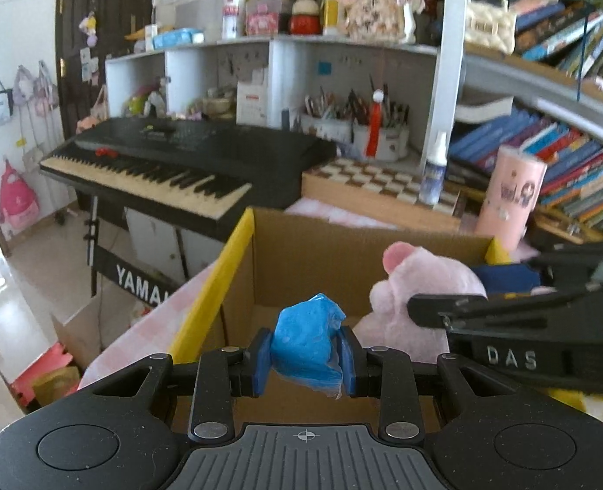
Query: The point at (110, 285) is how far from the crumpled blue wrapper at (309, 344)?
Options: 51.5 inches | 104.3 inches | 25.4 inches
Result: 51.5 inches
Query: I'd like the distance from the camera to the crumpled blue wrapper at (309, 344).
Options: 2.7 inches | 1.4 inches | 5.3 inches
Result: 5.3 inches
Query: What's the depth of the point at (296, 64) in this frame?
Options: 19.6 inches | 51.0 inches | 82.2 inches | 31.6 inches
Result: 31.6 inches
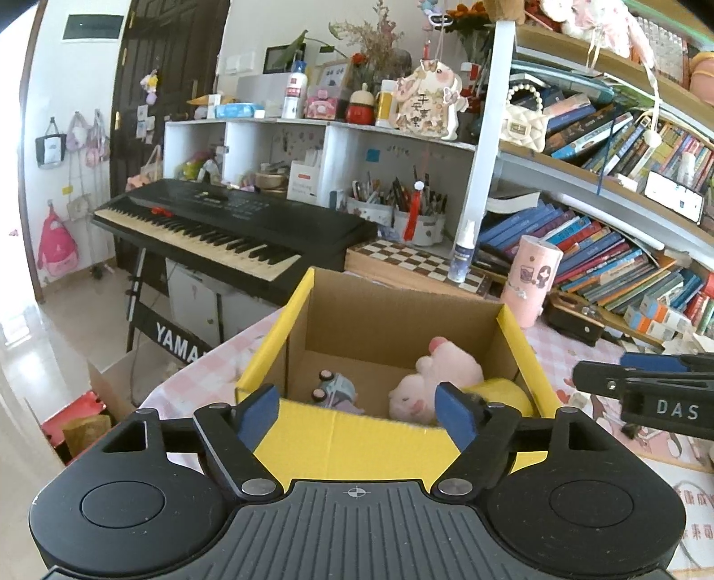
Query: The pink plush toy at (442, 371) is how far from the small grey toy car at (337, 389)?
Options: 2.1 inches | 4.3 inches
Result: 4.3 inches
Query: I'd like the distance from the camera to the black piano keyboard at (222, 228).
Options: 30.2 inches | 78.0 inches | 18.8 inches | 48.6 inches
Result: 30.2 inches
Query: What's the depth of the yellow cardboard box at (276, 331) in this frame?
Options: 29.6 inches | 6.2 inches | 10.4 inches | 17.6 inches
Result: 10.4 inches
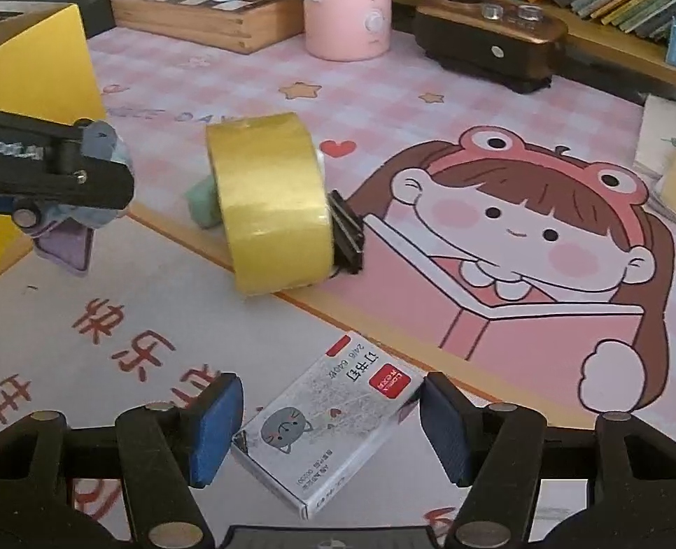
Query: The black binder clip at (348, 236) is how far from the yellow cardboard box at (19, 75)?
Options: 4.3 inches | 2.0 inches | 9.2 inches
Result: 9.2 inches
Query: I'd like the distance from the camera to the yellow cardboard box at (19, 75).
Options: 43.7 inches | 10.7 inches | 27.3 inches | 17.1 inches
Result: 10.7 inches
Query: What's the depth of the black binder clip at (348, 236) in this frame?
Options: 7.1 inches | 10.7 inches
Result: 10.7 inches
